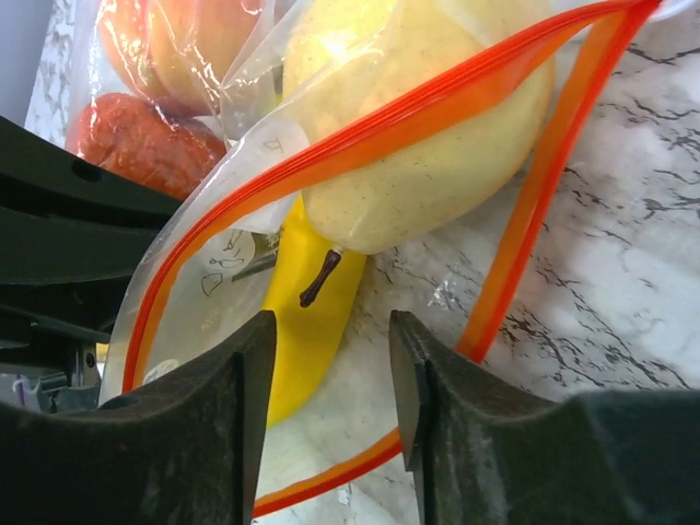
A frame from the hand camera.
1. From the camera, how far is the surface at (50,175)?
12.8 centimetres.
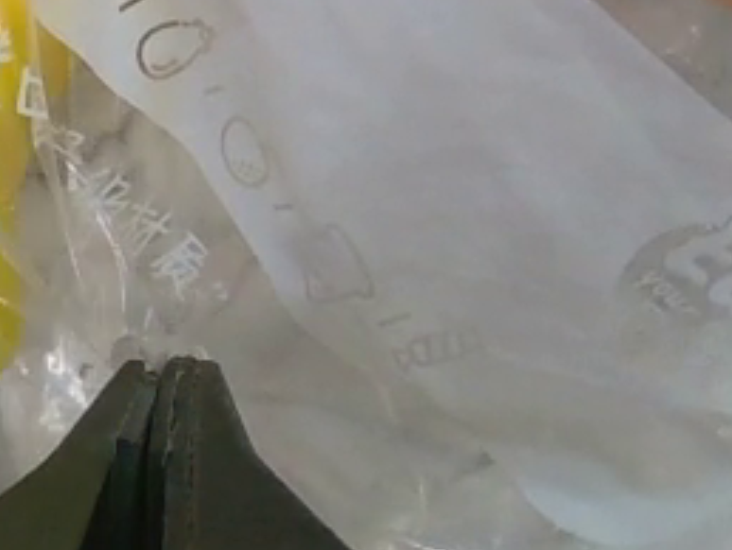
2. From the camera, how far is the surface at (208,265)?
16.8 centimetres.
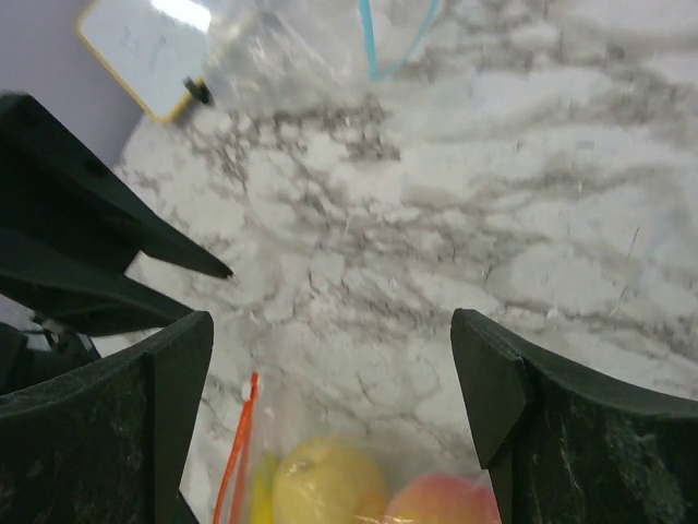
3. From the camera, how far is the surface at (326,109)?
46.9 centimetres.
